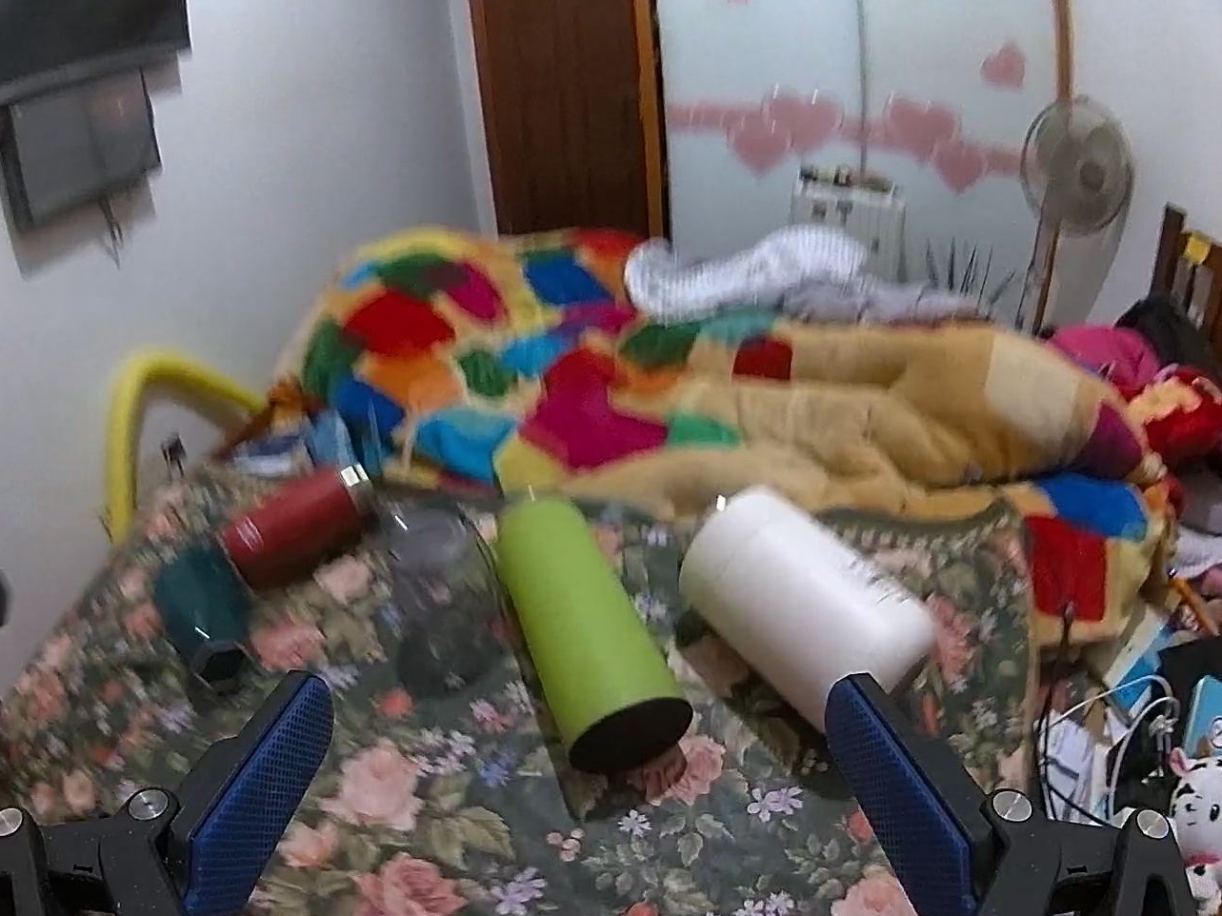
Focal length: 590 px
Taking the red bottle at (297,527) as the reference point, is the white cup at (800,601) to the right or to the left in the picture?
[a] left [b] right
-> [b]
In this wrist photo, which way must the dark teal cup at (202,614) be shifted sideways to sit at the horizontal centre?
[a] left [b] right
-> [b]
Relative to the green tumbler at (586,624), is the white cup at (800,601) on the left or the right in the image?
[a] right [b] left
-> [a]
Is the measured width of the green tumbler at (586,624) above 3 cm?
[a] Yes [b] No
-> [a]
Pick farther or closer: relative to the camera, which way must the red bottle at (297,527) move to reach the white cup at (800,601)?
[a] closer [b] farther
-> [a]
